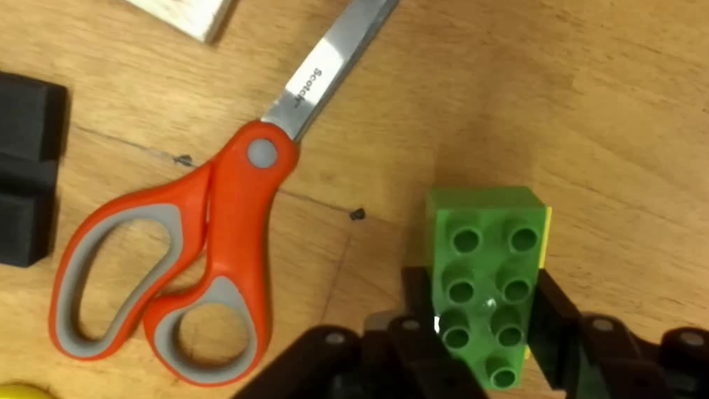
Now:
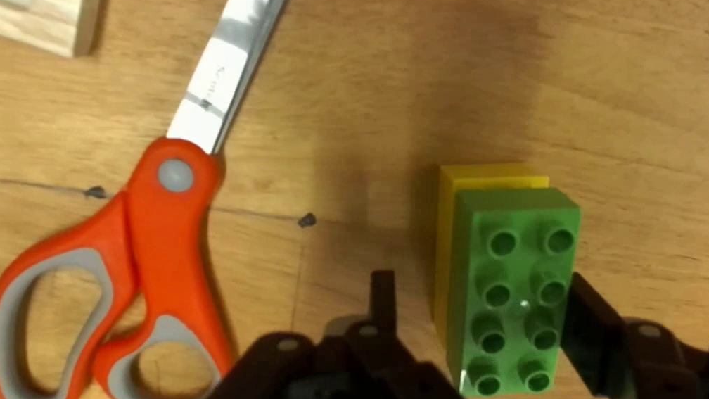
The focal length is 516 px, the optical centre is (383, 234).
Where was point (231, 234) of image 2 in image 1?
[290, 216]
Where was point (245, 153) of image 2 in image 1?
[318, 147]
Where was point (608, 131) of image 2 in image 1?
[619, 178]
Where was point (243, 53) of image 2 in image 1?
[338, 63]
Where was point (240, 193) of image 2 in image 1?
[306, 181]
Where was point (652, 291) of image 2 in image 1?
[641, 328]
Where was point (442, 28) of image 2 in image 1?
[497, 72]
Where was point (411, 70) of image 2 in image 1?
[467, 101]
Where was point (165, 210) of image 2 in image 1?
[245, 182]
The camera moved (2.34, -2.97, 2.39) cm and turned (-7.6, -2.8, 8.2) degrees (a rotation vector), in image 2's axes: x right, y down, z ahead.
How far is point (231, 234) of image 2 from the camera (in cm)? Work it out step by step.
In image 1: (290, 216)
Lens distortion: small
Corrected for the turn = (290, 216) rotated by (7.6, 2.8, -8.2) degrees = (308, 159)
Shift in x = 308 - 231 = 77 px
Pixels from centre = 308 - 383 = -75 px
Depth = (focal length * move right - pixels from centre * move ahead) / shift = (516 * 2.34 - (-75) * 2.39) / 77 = (1207.44 - (-179.25)) / 77 = 1386.69 / 77 = 18.0 cm
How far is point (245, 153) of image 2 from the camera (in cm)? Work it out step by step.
In image 1: (318, 147)
Lens distortion: small
Corrected for the turn = (318, 147) rotated by (7.6, 2.8, -8.2) degrees = (325, 84)
Shift in x = 325 - 245 = 80 px
Pixels from centre = 325 - 383 = -58 px
Depth = (focal length * move right - pixels from centre * move ahead) / shift = (516 * 2.34 - (-58) * 2.39) / 80 = (1207.44 - (-138.62)) / 80 = 1346.06 / 80 = 16.8 cm
